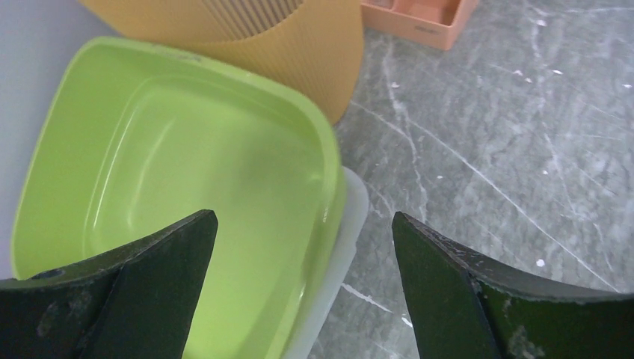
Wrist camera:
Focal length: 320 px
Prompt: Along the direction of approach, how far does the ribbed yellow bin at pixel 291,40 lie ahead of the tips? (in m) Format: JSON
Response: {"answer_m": 0.184}

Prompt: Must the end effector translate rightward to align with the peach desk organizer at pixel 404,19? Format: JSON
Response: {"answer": true}

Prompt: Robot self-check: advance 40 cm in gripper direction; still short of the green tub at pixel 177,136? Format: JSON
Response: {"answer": false}

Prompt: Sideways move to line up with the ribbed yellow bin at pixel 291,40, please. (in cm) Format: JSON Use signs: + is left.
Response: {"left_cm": 1.6}

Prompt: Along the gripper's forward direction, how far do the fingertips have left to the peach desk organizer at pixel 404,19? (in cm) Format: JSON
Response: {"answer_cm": 35.1}

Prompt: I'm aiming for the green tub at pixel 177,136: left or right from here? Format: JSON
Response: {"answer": "left"}

